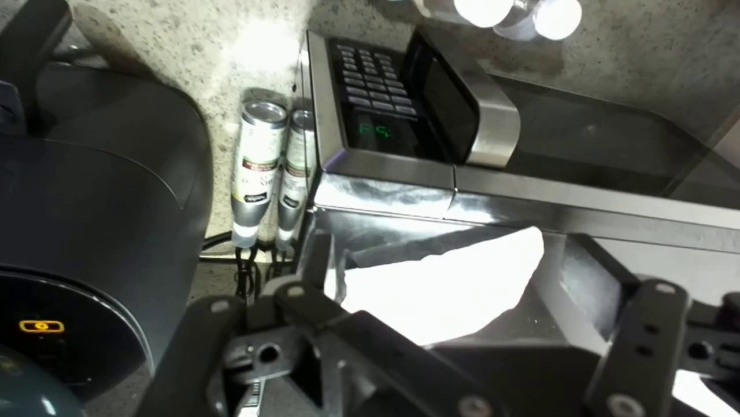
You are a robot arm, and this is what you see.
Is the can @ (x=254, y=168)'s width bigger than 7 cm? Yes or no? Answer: no
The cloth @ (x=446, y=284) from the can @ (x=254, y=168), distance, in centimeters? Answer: 28.8 cm
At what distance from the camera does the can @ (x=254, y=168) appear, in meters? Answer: The camera is 0.511 m from the can @ (x=254, y=168).
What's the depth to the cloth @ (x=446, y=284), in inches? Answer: Maybe 13.1 in.
